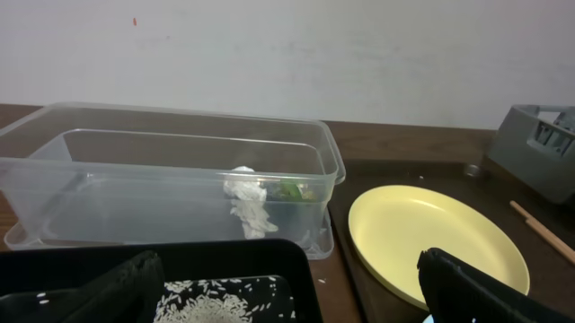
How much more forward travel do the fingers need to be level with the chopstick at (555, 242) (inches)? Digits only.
8.0
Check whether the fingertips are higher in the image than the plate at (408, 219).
No.
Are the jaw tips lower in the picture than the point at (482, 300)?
No.
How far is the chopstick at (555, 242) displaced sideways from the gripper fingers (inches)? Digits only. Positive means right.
12.8
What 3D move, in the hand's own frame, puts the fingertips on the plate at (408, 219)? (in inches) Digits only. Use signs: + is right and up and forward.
[5.9, -6.1, 8.9]
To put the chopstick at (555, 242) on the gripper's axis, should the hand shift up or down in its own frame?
down
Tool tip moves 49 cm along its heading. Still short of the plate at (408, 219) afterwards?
No.
